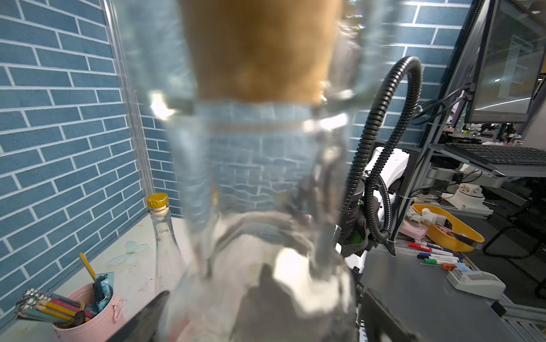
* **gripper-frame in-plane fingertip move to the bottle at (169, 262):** left by 17.2 centimeters; down by 18.2 centimeters
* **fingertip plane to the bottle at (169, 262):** 18.1 centimeters
